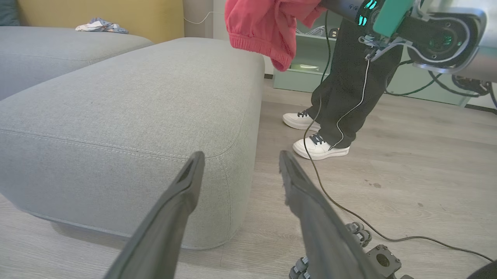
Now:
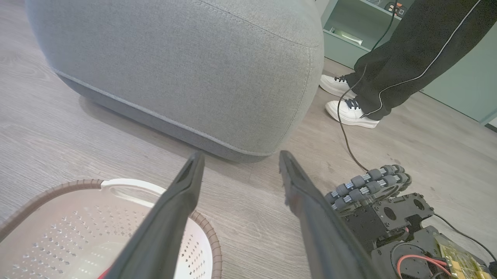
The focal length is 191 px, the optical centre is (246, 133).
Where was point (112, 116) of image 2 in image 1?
[80, 229]
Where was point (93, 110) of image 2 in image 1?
[63, 227]
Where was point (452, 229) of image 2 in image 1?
[448, 246]
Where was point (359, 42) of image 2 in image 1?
[316, 67]
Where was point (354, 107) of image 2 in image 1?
[319, 142]
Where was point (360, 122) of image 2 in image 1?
[330, 153]
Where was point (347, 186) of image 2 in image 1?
[304, 261]
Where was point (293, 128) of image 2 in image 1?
[237, 216]
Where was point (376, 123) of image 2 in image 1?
[347, 149]
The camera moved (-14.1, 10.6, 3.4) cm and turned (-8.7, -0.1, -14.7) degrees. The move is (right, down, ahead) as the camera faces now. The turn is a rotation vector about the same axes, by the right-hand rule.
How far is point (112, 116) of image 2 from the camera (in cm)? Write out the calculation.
Match in image 1: (80, 229)
Lens distortion: too large to triangulate
Estimated depth ≈ 48.9 cm
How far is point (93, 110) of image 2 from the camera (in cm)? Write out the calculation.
Match in image 1: (63, 227)
Lens distortion: too large to triangulate
Estimated depth ≈ 48.6 cm
